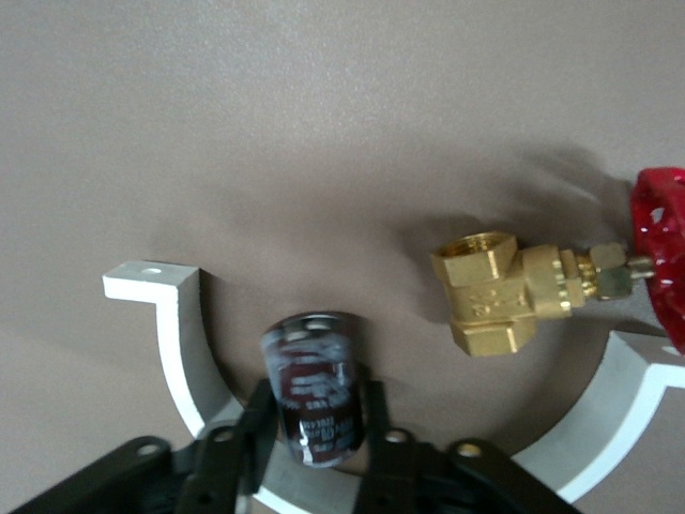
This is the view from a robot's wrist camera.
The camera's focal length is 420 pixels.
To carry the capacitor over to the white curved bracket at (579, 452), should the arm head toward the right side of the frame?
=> yes
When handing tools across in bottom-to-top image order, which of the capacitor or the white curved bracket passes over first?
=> the white curved bracket
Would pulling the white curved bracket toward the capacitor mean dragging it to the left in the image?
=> yes
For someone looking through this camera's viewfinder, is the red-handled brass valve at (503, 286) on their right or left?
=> right
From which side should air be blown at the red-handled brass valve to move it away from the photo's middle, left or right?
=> left
